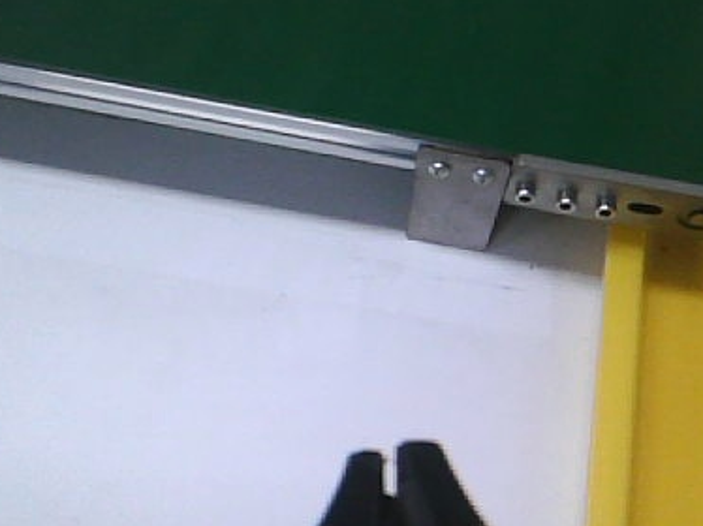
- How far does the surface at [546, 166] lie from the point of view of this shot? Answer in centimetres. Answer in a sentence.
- The camera is separated from the surface at [546, 166] by 31.4 cm.
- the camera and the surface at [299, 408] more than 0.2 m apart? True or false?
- true
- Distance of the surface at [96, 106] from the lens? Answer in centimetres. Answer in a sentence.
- Measured from the camera, the surface at [96, 106] is 33.4 cm away.
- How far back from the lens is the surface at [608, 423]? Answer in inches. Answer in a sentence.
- Measured from the camera, the surface at [608, 423] is 12.5 in away.
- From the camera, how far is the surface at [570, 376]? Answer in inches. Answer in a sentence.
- The distance between the lens and the surface at [570, 376] is 14.0 in.
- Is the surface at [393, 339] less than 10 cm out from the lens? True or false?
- false
